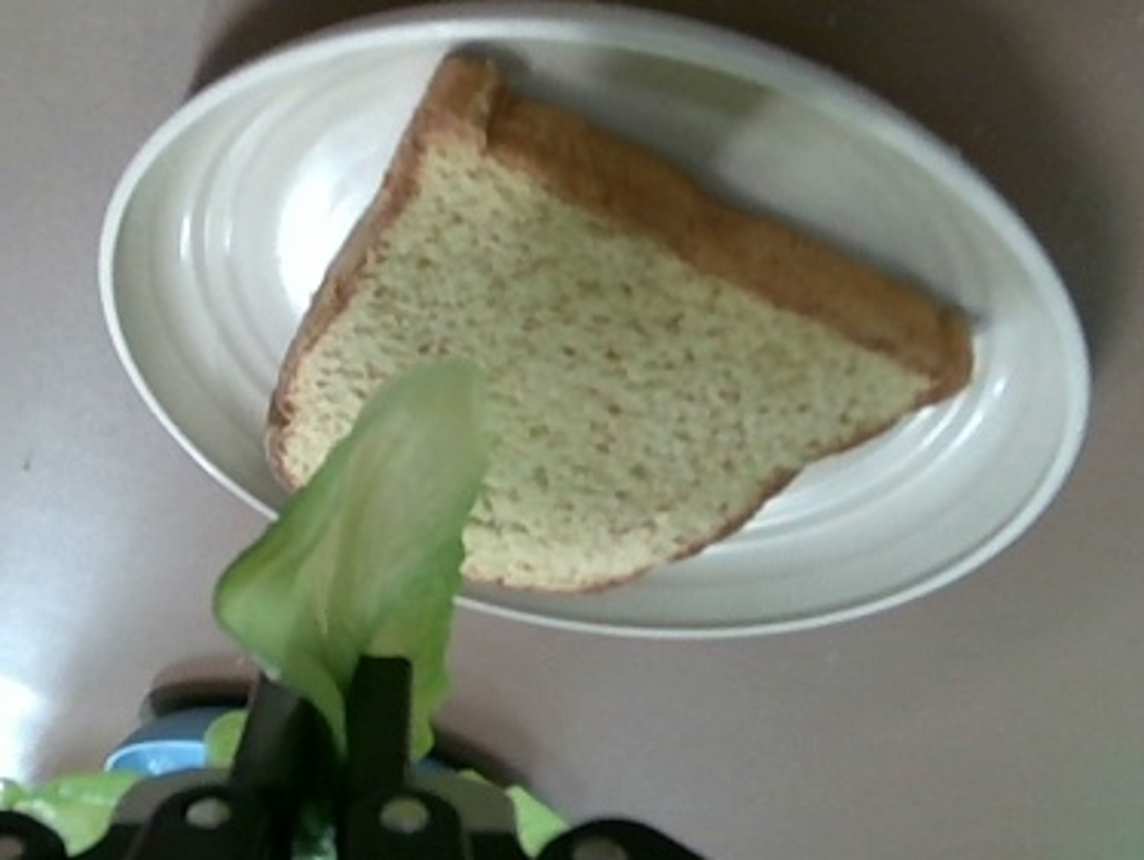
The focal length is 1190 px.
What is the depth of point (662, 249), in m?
0.211
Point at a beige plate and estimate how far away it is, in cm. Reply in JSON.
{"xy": [200, 246], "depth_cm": 25.4}
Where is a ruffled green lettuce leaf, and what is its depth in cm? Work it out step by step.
Location: (368, 537)
Opposite edges: (267, 531), (459, 569)
Size in pixels = sqrt((459 - 267)^2 + (569 - 531)^2) = 196 px
Real size: about 2.7 cm
Depth = focal length * real size / size in pixels = 1190 * 2.7 / 196 = 16.4 cm
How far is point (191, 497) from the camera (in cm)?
37.6
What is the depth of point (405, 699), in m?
0.145
